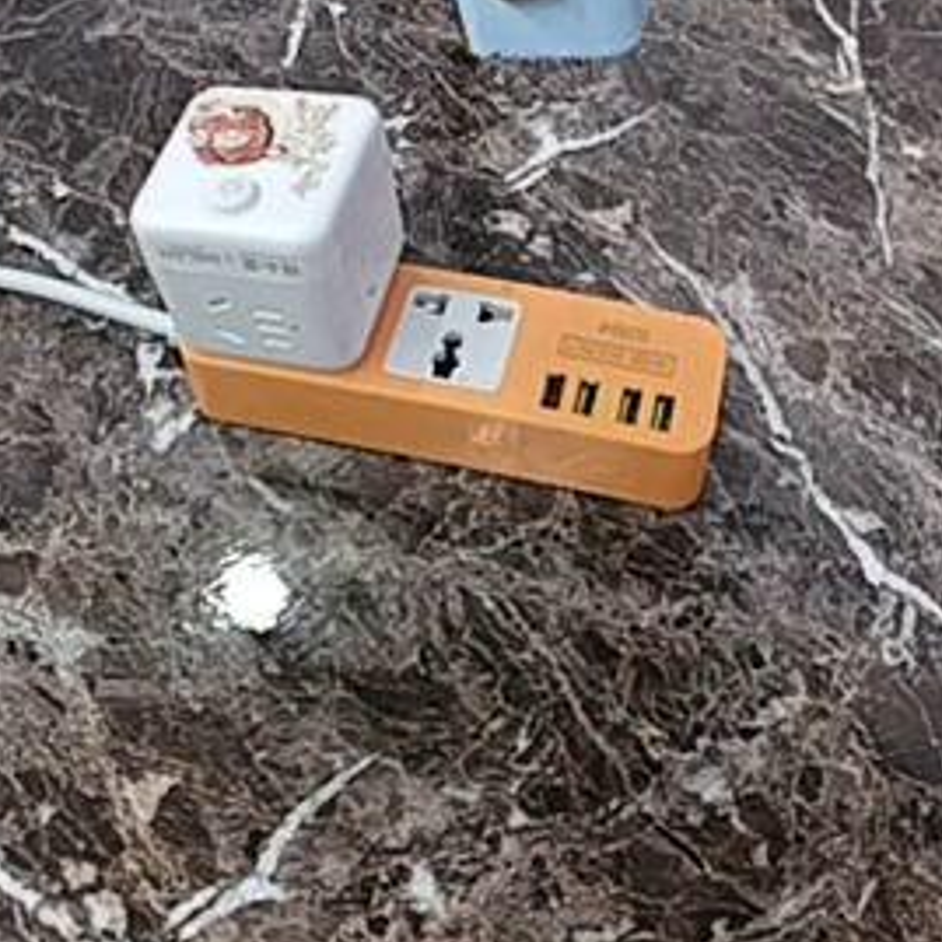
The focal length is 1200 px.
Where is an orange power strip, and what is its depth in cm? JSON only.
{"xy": [485, 372], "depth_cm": 33.5}
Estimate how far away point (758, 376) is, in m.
0.368
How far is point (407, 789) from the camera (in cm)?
31.6
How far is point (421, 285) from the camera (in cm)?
35.0
